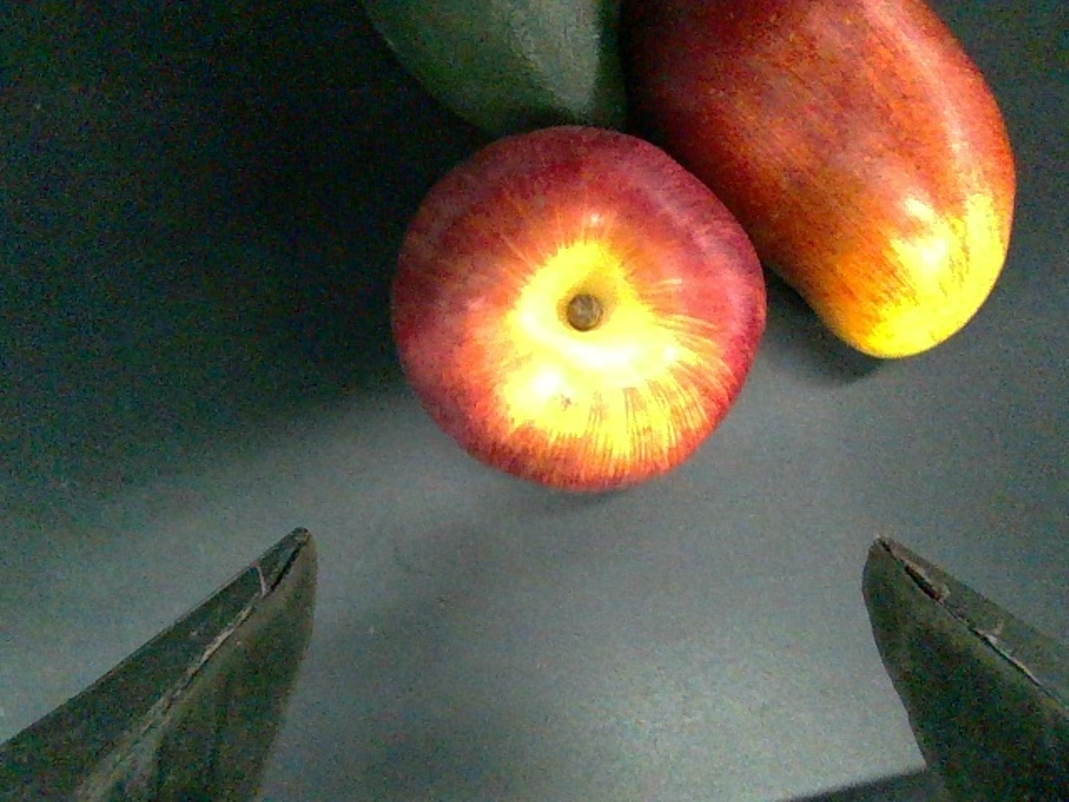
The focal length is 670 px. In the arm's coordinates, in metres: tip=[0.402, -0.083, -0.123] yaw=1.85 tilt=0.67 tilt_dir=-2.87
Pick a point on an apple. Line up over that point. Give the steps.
Apple: at (580, 308)
Spot straight below the gripper: (558, 533)
Gap right in the image ≈ 0.000 m
Gap up in the image ≈ 0.046 m
Image right, in the arm's axes = (cos(yaw), sin(yaw)) = (cos(1.85), sin(1.85)) = (-0.276, 0.961)
Image up, in the arm's axes = (-sin(yaw), cos(yaw)) = (-0.961, -0.276)
Move = gap right × image right + gap up × image up = 0.000 × (-0.276, 0.961) + 0.046 × (-0.961, -0.276) = (-0.044, -0.013) m
Target = tip + move = (0.402, -0.083) + (-0.044, -0.013) = (0.358, -0.096) m
Length of the move = √((-0.044)² + (-0.013)²) = 0.046 m
Lined up to begin with (within 0.02 m)? 0.046 ≥ 0.02, so no
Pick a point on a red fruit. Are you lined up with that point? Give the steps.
Red fruit: at (835, 151)
Spot straight below the gripper: (558, 533)
Gap right in the image ≈ 0.055 m
Gap up in the image ≈ 0.084 m
Image right, in the arm's axes = (cos(yaw), sin(yaw)) = (cos(1.85), sin(1.85)) = (-0.276, 0.961)
Image up, in the arm's axes = (-sin(yaw), cos(yaw)) = (-0.961, -0.276)
Move = gap right × image right + gap up × image up = 0.055 × (-0.276, 0.961) + 0.084 × (-0.961, -0.276) = (-0.096, 0.030) m
Target = tip + move = (0.402, -0.083) + (-0.096, 0.030) = (0.306, -0.053) m
Length of the move = √((-0.096)² + 0.030²) = 0.101 m
Lined up (within 0.02 m)? 0.101 ≥ 0.02, so no
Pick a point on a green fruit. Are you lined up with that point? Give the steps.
Green fruit: at (503, 50)
Spot straight below the gripper: (558, 533)
Gap right in the image ≈ -0.017 m
Gap up in the image ≈ 0.113 m
Image right, in the arm's axes = (cos(yaw), sin(yaw)) = (cos(1.85), sin(1.85)) = (-0.276, 0.961)
Image up, in the arm's axes = (-sin(yaw), cos(yaw)) = (-0.961, -0.276)
Move = gap right × image right + gap up × image up = -0.017 × (-0.276, 0.961) + 0.113 × (-0.961, -0.276) = (-0.104, -0.048) m
Target = tip + move = (0.402, -0.083) + (-0.104, -0.048) = (0.298, -0.131) m
Length of the move = √((-0.104)² + (-0.048)²) = 0.115 m
Lined up (within 0.02 m)? 0.115 ≥ 0.02, so no
